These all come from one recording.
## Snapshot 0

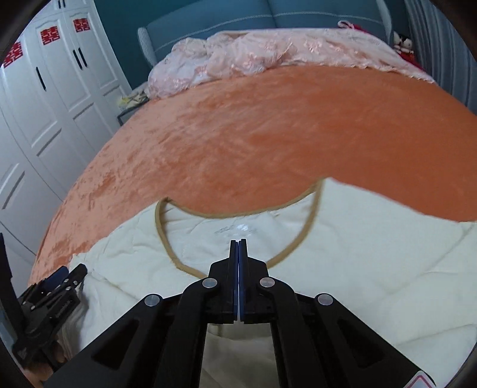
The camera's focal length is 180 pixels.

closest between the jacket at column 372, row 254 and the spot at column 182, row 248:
the jacket at column 372, row 254
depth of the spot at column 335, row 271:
10.6 cm
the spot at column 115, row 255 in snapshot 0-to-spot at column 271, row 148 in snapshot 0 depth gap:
9.3 cm
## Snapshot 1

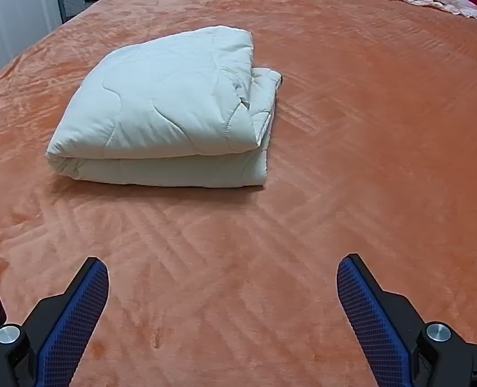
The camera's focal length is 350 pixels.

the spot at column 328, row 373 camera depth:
25.6 cm
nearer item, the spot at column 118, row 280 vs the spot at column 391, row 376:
the spot at column 391, row 376
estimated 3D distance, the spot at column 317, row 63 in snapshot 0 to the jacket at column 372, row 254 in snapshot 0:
87.7 cm
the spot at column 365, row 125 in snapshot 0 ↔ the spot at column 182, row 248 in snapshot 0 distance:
33.1 cm
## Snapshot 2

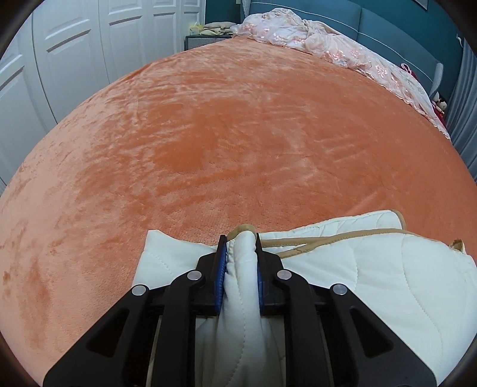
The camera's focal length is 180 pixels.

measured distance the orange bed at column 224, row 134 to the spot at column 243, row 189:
7.6 cm
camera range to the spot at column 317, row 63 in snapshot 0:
61.7 cm
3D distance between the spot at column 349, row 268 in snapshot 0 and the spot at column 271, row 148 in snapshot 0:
19.9 cm
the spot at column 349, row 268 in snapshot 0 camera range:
10.3 cm
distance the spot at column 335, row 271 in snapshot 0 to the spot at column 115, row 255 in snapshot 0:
21.0 cm
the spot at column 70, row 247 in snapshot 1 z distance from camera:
34.3 cm
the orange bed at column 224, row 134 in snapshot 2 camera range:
19.0 cm
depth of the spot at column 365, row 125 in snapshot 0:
24.4 cm
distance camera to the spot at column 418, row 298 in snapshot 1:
29.7 cm
